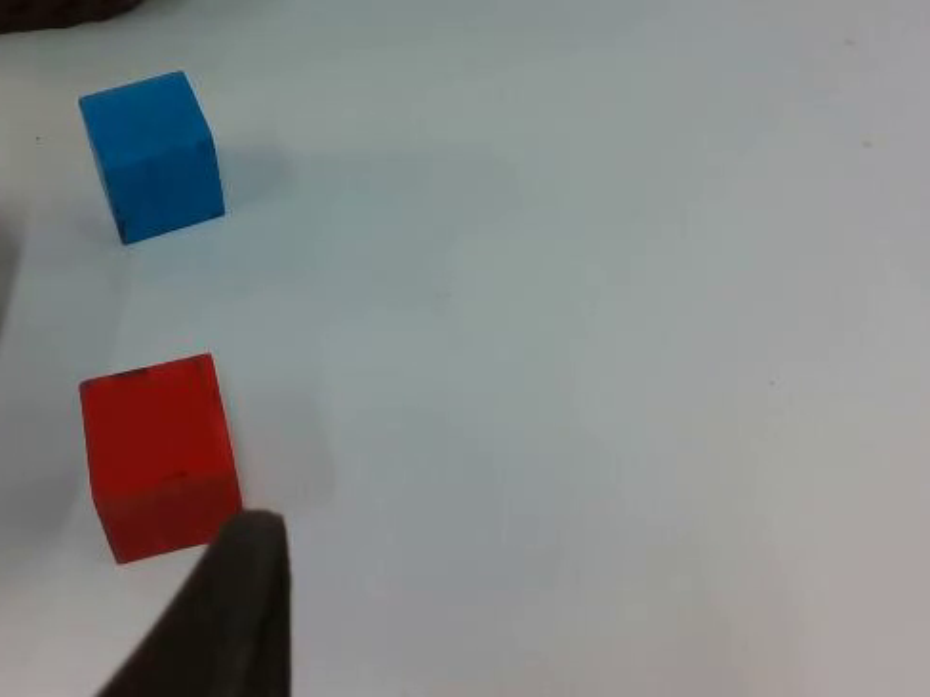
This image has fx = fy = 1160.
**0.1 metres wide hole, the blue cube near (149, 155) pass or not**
yes

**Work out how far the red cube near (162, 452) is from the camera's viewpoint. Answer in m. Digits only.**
0.390

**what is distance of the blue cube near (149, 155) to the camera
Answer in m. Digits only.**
0.480

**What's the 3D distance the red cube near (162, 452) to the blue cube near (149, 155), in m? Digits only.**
0.143

